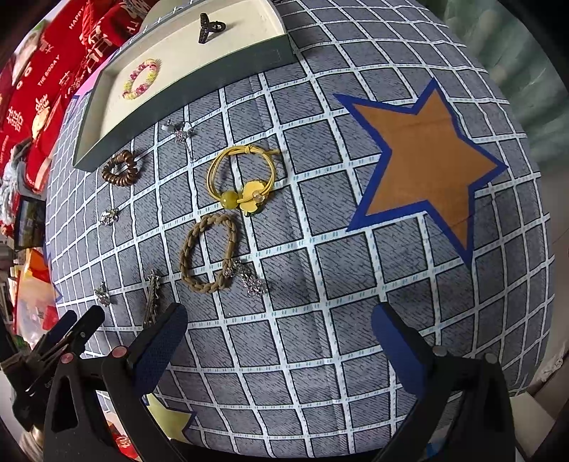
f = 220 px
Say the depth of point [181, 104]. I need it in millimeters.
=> 166 millimetres
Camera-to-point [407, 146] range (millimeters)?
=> 126 millimetres
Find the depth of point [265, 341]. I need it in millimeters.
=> 149 millimetres
